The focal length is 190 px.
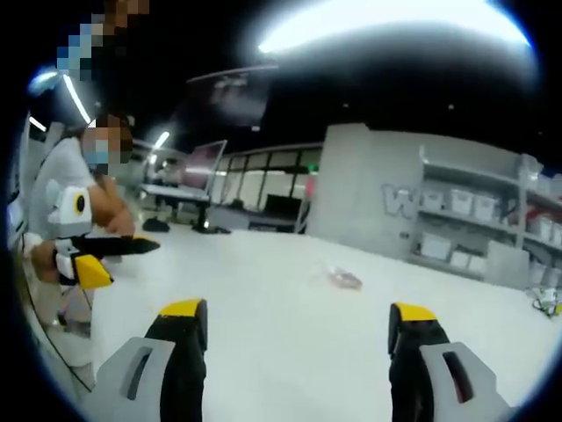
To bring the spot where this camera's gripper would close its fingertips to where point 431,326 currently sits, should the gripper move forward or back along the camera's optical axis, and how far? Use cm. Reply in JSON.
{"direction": "back", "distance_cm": 6.6}

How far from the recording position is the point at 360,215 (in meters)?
2.674

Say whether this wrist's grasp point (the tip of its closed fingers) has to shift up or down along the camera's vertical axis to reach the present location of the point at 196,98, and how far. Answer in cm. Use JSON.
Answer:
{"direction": "up", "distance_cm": 68.5}

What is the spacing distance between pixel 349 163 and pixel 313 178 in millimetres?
734

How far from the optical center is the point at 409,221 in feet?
7.168

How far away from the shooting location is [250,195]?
484.4 centimetres

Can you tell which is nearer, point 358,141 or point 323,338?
point 323,338

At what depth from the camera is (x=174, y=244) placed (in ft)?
1.407

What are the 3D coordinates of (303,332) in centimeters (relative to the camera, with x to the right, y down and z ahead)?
(1.5, 15.5, 21.6)

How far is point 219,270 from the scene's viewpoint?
36.3 centimetres

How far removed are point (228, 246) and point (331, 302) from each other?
37.8cm

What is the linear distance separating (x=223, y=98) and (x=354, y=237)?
2.526 meters

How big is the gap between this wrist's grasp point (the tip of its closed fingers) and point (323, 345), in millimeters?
128

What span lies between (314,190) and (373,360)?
319.7cm

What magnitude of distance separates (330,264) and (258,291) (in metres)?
0.367

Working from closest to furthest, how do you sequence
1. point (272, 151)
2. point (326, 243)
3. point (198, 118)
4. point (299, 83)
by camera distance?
point (198, 118) → point (326, 243) → point (299, 83) → point (272, 151)

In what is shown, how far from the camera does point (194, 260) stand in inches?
14.57

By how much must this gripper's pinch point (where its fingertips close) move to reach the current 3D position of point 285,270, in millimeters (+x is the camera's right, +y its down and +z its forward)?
(-28, 81, 339)

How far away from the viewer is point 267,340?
0.187 meters

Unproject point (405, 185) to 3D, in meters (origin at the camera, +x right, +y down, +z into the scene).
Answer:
(1.612, -0.465, 2.277)

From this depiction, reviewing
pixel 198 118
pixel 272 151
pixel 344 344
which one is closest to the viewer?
pixel 344 344

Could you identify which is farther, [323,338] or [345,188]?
[345,188]

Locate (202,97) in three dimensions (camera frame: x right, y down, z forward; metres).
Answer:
(-0.461, -0.618, 0.724)

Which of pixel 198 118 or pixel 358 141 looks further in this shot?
pixel 358 141

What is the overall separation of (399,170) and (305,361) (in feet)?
9.291

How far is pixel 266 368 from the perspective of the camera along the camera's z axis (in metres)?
0.139

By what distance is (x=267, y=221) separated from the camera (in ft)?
8.636
